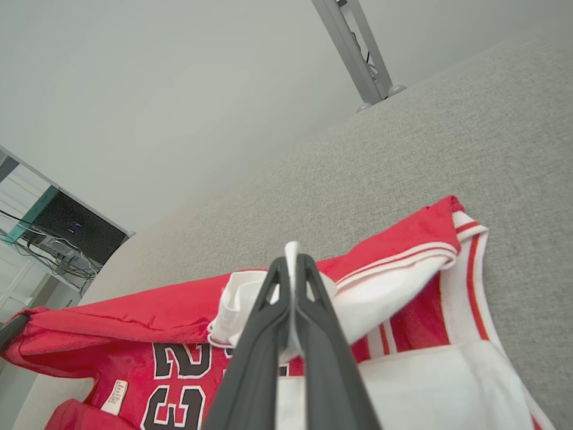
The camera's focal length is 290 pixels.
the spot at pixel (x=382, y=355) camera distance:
0.151m
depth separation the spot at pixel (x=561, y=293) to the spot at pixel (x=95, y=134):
0.705m
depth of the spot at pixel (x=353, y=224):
0.239m
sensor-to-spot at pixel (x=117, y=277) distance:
0.516m
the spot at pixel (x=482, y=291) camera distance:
0.151m
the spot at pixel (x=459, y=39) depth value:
0.555m
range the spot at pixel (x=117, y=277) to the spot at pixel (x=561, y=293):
0.584m
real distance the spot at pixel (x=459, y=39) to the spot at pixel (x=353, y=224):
0.529m
